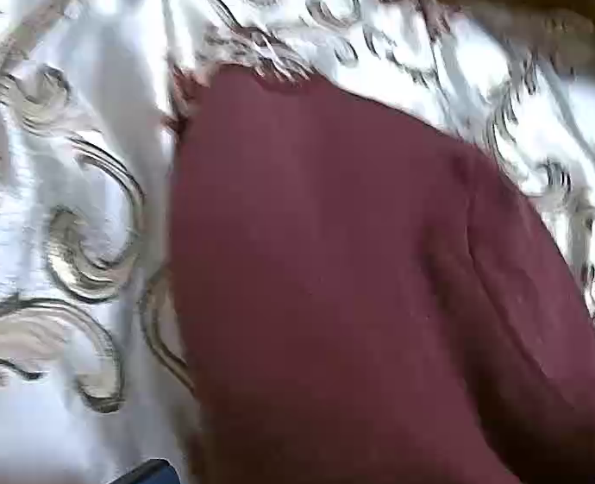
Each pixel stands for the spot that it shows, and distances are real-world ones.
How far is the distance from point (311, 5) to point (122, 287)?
29.1 centimetres

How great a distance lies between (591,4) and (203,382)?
0.63m

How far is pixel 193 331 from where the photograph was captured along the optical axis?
0.703 feet

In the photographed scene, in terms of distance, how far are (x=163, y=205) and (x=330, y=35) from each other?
224 millimetres

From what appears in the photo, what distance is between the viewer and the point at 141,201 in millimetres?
247

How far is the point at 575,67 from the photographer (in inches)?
19.48

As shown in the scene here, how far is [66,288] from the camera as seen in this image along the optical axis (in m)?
0.21

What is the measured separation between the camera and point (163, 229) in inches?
9.70

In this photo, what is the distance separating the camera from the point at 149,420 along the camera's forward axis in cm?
19.9

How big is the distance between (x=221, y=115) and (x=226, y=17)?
0.11 metres

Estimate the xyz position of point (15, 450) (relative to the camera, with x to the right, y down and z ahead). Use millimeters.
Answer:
(-83, 57, 167)

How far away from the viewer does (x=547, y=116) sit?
45.7 centimetres

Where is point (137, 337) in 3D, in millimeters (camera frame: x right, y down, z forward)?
(-55, 32, 216)

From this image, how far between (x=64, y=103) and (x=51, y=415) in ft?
0.43

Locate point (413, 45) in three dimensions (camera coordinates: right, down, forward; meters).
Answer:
(0.081, -0.144, 0.451)

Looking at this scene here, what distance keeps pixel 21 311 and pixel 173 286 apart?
55 millimetres

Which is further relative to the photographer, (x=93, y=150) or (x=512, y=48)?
(x=512, y=48)

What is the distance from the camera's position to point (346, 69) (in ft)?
1.32

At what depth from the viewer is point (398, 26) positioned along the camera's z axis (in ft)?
1.53
